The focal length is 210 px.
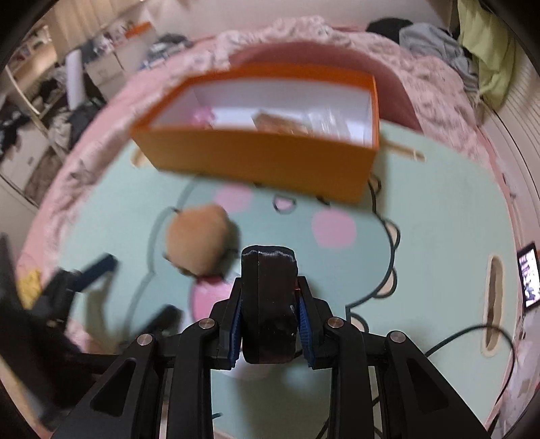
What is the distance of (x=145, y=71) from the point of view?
0.81 m

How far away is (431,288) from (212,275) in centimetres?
17.5

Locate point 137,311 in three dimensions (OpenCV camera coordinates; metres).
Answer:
(-0.116, 0.071, 0.146)

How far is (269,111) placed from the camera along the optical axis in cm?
23.3

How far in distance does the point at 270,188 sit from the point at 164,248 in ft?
0.36

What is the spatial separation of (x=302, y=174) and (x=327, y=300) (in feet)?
0.30

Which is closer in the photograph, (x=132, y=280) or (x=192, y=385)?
(x=192, y=385)

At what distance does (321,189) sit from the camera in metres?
0.16

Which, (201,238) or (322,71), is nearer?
(201,238)

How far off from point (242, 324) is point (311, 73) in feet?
0.75

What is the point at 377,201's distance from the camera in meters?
0.16

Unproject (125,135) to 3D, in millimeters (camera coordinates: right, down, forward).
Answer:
(-311, -205, 336)

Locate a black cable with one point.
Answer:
(459,334)

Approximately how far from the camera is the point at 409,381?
4.0 centimetres

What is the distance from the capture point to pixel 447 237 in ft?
0.45

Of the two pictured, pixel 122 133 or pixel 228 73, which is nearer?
pixel 228 73

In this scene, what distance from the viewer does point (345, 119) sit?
0.20 meters

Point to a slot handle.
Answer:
[493, 300]

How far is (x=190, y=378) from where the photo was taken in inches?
1.86

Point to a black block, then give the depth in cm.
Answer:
(269, 300), 9.3 cm
